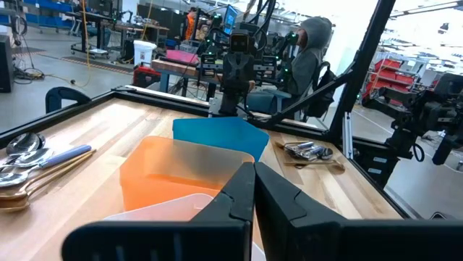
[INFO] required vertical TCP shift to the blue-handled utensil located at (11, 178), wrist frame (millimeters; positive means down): +113
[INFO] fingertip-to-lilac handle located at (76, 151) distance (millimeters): 408
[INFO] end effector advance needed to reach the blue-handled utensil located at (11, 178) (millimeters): 180
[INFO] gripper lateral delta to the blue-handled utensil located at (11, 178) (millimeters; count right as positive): -314
